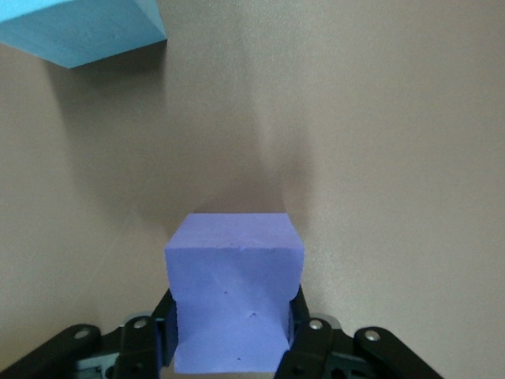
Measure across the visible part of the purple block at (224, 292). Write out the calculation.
Real size ≈ 5.3 cm
Endpoints: (172, 293), (295, 292)
Size in the image = √((295 - 172)² + (293 - 292)²) = 123 px
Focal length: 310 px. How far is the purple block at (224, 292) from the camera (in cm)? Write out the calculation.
Depth = focal length · real size / size in the image = 310 · 5.3 / 123 = 13.4 cm
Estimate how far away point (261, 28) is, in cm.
17.0
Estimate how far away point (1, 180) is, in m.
0.185
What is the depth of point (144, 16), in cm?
13.9
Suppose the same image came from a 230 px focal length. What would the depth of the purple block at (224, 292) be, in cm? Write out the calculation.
Depth = focal length · real size / size in the image = 230 · 5.3 / 123 = 9.9 cm
